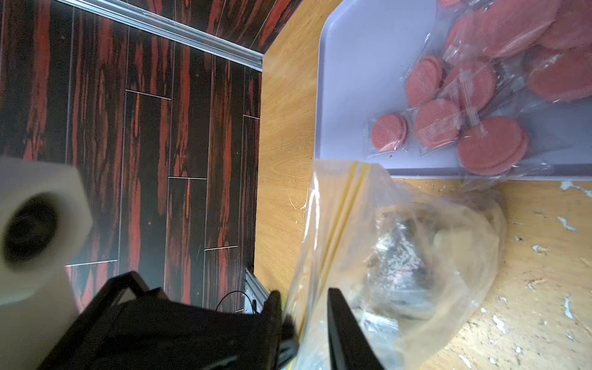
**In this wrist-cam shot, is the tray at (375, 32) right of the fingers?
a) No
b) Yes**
b)

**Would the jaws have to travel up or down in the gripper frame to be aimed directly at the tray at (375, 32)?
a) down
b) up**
b)

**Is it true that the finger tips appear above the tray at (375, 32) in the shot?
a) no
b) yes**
a)

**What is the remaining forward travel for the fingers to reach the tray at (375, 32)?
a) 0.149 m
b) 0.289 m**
b)

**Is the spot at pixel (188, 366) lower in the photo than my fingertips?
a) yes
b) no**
a)

